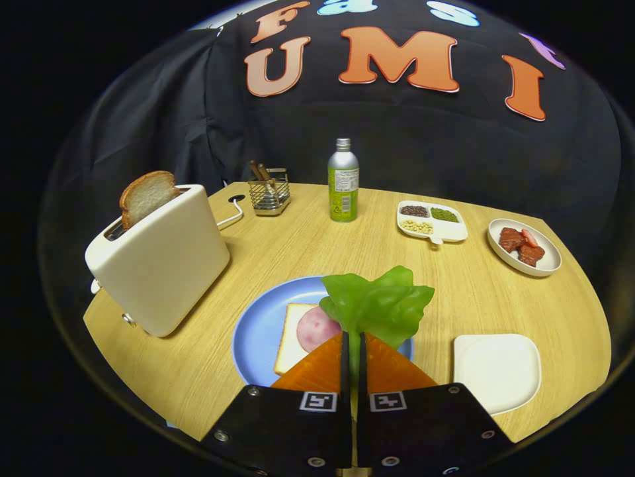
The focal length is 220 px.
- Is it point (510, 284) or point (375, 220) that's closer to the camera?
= point (510, 284)
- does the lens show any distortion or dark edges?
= yes, fisheye distortion with dark corners
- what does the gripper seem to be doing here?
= It looks like it's putting a lettuce leaf on a sandwich.
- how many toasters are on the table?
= just one
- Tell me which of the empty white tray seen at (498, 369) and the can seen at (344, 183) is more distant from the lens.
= can
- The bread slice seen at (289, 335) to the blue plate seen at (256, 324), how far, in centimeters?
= 4.8
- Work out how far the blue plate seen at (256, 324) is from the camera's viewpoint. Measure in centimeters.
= 24.1
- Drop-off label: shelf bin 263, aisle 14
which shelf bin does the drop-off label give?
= The label says shelf bin 263.
